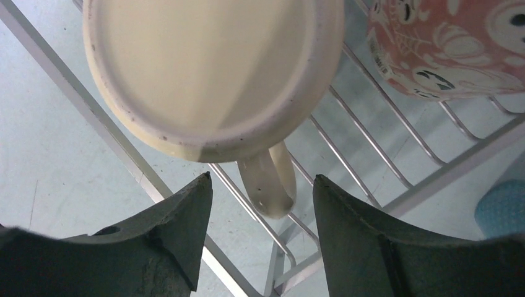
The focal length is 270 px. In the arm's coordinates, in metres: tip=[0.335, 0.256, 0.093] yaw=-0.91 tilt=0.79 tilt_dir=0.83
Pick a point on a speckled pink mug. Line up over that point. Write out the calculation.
Speckled pink mug: at (447, 43)
Going straight down, the gripper lands at: (278, 157)
Error right in the picture: about 0.072 m
Error up in the picture: about 0.060 m
Picture right, in the arm's axes = (cos(yaw), sin(yaw)) = (cos(-0.91), sin(-0.91)) = (0.614, -0.790)
Picture up, in the arm's axes = (-sin(yaw), cos(yaw)) = (0.790, 0.614)
Move = error right * picture right + error up * picture up = 0.072 * (0.614, -0.790) + 0.060 * (0.790, 0.614) = (0.092, -0.020) m
Goal = tip + move = (0.335, 0.256) + (0.092, -0.020) = (0.427, 0.236) m
Length of the move = sqrt(0.092^2 + (-0.020)^2) = 0.094 m
Lined up before the move (within 0.02 m)? 0.094 >= 0.02, so no
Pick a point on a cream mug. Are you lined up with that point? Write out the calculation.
Cream mug: at (213, 69)
Going straight down, the gripper lands at: (278, 157)
Error right in the picture: about -0.011 m
Error up in the picture: about 0.051 m
Picture right, in the arm's axes = (cos(yaw), sin(yaw)) = (cos(-0.91), sin(-0.91)) = (0.614, -0.790)
Picture up, in the arm's axes = (-sin(yaw), cos(yaw)) = (0.790, 0.614)
Move = error right * picture right + error up * picture up = -0.011 * (0.614, -0.790) + 0.051 * (0.790, 0.614) = (0.034, 0.040) m
Goal = tip + move = (0.335, 0.256) + (0.034, 0.040) = (0.369, 0.296) m
Length of the move = sqrt(0.034^2 + 0.040^2) = 0.052 m
Lined up (within 0.02 m)? 0.052 >= 0.02, so no
